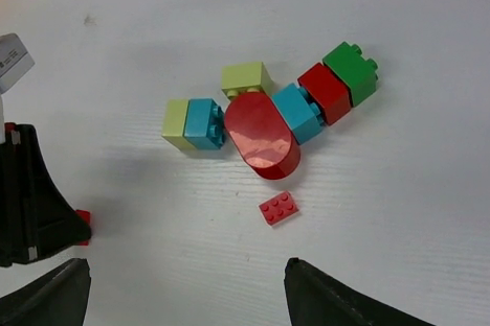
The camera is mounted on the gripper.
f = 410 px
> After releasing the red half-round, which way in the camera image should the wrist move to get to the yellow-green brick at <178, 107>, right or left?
left
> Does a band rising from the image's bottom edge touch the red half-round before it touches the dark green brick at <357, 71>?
yes
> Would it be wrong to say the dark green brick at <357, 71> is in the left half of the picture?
yes
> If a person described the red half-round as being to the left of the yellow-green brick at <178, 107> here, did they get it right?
no
